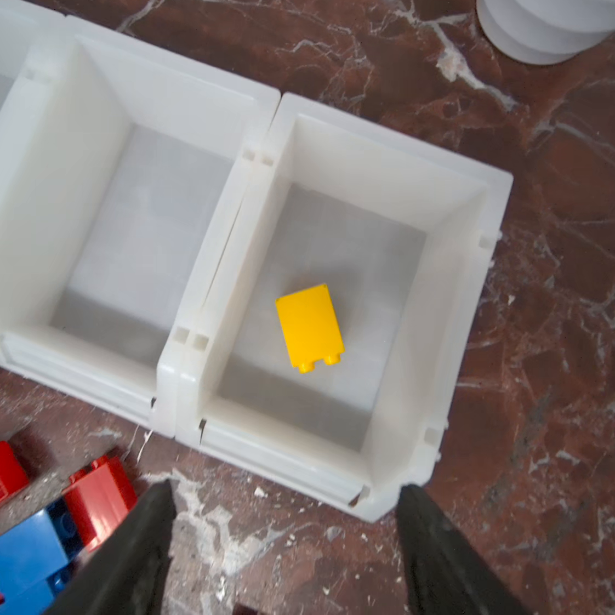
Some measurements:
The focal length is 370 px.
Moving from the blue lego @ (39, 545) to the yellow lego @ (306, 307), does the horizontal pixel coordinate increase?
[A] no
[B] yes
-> B
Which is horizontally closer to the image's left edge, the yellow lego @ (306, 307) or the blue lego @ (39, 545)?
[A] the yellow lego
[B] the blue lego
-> B
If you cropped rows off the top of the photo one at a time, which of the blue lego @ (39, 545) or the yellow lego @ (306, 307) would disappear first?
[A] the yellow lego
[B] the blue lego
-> A
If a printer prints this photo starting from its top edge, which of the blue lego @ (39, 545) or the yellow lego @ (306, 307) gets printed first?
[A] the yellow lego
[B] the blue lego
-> A
